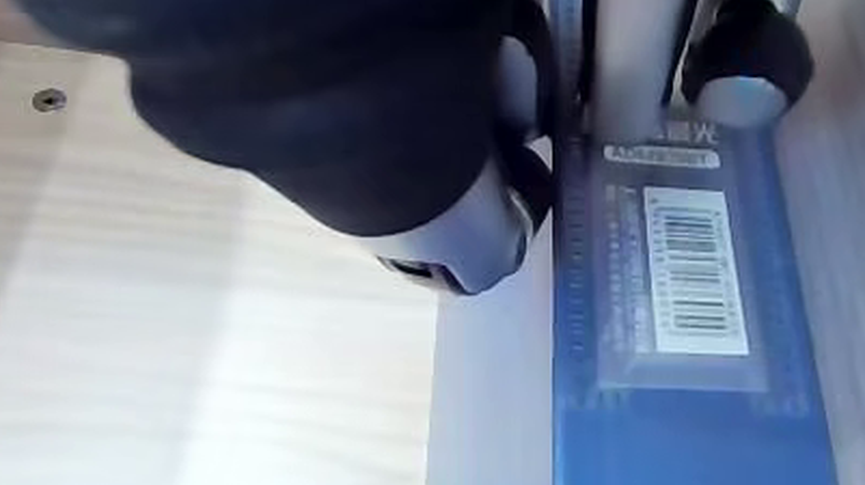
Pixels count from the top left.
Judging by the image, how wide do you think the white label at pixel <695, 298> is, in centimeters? I'd estimate 1.5 cm.
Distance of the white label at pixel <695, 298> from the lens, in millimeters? 111 mm, roughly.
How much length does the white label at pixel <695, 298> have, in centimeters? close to 2.9 cm
